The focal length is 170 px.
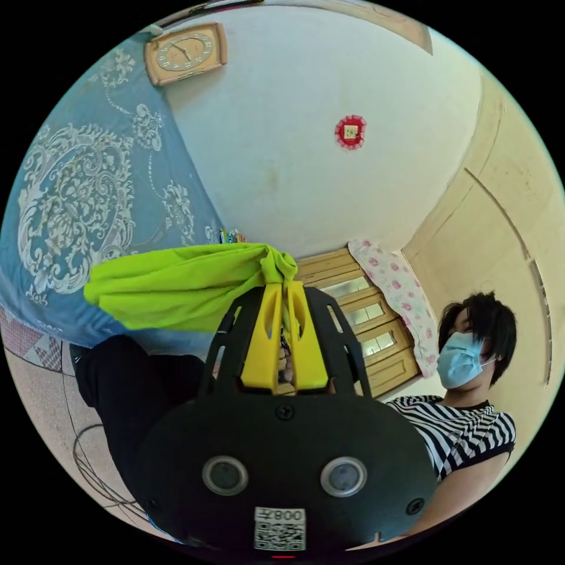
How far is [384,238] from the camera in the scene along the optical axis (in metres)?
2.15

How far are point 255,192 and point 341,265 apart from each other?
1.33 meters

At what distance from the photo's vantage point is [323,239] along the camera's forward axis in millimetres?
1855

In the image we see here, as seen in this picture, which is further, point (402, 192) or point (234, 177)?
point (402, 192)

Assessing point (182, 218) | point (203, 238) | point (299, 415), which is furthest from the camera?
point (203, 238)

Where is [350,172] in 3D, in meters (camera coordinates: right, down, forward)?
(0.534, -0.942, 1.100)

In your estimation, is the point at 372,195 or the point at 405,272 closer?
the point at 372,195

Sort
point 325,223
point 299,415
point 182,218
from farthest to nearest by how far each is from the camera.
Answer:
point 325,223 → point 182,218 → point 299,415

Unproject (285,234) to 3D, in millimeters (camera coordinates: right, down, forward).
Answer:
(-1, -534, 1625)

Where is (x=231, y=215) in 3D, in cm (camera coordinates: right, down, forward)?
(-43.8, -58.3, 122.2)

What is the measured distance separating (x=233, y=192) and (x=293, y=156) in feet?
1.64

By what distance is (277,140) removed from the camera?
31.10 inches

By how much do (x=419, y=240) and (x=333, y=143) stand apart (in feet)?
7.60

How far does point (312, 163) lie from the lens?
3.271ft

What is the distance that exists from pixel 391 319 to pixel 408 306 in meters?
0.27

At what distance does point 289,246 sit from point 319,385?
6.029 feet

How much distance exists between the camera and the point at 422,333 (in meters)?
1.41

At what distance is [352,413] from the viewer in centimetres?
4.5

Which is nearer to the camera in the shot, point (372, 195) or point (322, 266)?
point (372, 195)

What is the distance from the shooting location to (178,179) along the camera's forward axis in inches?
22.67

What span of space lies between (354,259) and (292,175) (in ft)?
4.37

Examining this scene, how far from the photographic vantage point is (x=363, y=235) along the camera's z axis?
6.432 feet

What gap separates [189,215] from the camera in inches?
26.88
